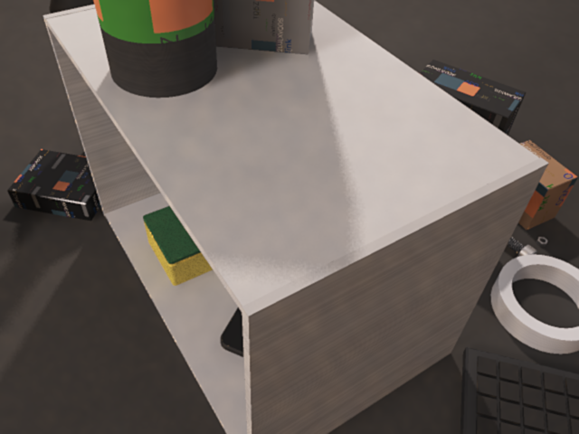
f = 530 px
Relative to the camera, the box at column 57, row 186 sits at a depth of 592 mm.
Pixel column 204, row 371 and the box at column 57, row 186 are 276 mm apart.
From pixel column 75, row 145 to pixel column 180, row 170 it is 432 mm.
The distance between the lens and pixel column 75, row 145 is 685 mm.
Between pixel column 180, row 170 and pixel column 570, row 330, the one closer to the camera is pixel column 180, row 170.
